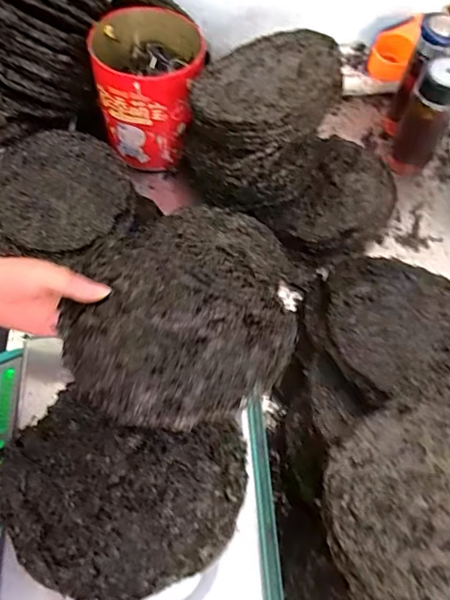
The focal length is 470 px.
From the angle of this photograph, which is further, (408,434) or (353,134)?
(353,134)

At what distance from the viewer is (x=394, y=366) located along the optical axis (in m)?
0.51

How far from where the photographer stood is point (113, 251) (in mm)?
428

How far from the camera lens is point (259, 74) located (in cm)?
63.9

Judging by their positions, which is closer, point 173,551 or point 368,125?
point 173,551

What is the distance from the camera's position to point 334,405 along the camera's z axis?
20.15 inches

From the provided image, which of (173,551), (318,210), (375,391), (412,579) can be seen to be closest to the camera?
(412,579)

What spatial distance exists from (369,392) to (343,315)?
10.3 centimetres

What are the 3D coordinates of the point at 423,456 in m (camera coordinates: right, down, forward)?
(0.176, 0.140, 0.419)

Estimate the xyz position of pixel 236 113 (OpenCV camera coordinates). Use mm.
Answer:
(14, -234, 596)

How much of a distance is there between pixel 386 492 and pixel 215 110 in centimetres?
48.5

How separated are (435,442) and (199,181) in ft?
1.81

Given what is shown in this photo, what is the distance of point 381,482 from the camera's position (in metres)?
0.41

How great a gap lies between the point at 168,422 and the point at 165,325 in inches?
3.10

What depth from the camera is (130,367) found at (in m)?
0.36

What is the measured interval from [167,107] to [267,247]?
26.8cm

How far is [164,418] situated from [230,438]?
115mm

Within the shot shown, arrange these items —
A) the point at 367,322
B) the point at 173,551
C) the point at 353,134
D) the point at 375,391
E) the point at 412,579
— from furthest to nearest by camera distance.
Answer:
the point at 353,134
the point at 367,322
the point at 375,391
the point at 173,551
the point at 412,579

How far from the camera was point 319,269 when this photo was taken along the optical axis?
2.459 feet

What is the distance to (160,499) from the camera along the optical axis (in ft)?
1.32

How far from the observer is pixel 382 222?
2.499ft

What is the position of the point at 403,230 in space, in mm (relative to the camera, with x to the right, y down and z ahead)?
(296, -116, 792)

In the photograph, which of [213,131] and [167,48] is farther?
[167,48]
